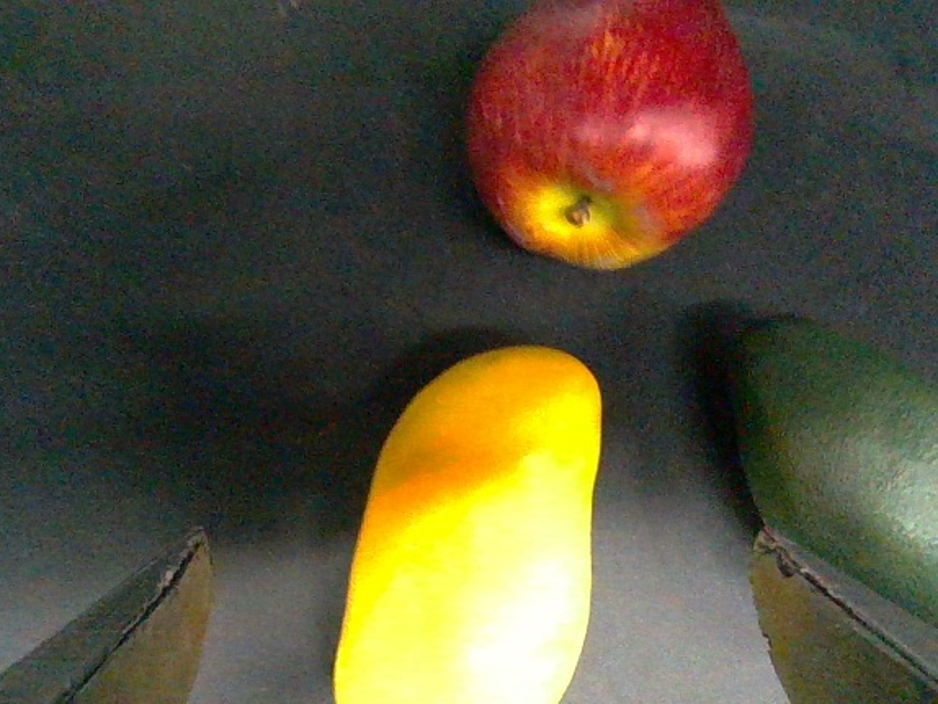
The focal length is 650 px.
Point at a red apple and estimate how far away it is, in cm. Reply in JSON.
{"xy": [611, 123], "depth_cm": 14.4}
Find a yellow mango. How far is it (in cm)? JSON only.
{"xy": [473, 564], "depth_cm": 13.8}
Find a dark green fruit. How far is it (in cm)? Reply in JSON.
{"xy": [840, 450], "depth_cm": 15.7}
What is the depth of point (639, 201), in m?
0.155
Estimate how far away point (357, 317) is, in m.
0.197
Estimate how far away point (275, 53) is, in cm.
20.5
